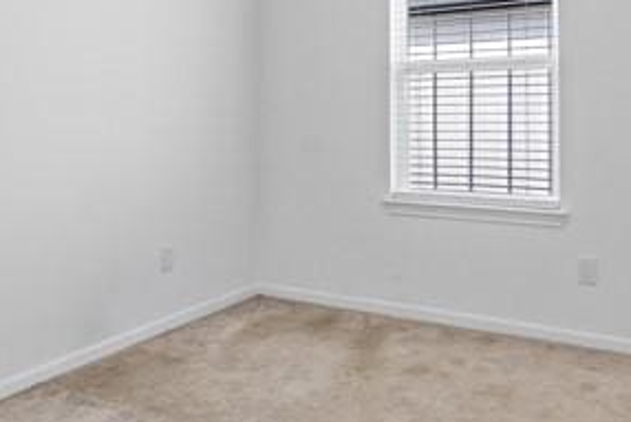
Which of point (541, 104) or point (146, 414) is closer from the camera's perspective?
point (146, 414)

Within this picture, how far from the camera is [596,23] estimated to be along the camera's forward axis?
300 cm

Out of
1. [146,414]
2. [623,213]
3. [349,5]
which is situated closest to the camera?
[146,414]

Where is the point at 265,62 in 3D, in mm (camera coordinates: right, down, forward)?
(-288, -871, 3964)

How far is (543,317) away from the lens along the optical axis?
330cm

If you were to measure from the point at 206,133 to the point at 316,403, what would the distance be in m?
1.64

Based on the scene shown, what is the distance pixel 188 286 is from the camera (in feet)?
12.0

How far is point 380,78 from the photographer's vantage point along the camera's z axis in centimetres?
362

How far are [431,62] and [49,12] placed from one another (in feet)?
6.11

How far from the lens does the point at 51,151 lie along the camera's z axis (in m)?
2.86

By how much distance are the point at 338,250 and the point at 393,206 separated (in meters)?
0.43

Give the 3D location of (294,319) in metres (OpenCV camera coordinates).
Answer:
(-0.11, 0.55, 3.69)

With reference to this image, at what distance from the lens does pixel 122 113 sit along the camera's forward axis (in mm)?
3171

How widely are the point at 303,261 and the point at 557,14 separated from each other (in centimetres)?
191

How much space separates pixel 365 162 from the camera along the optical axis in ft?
12.2

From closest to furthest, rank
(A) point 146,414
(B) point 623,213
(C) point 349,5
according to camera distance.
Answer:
(A) point 146,414 → (B) point 623,213 → (C) point 349,5

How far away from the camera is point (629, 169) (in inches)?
119

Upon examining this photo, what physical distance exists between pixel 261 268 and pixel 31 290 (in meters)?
1.53

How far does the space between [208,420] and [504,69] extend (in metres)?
2.12

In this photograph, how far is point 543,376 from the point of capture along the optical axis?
9.34 feet

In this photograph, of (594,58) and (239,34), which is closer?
(594,58)

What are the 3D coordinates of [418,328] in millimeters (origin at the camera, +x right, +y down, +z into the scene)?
(516, 572, 3508)

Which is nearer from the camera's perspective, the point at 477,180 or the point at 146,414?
the point at 146,414
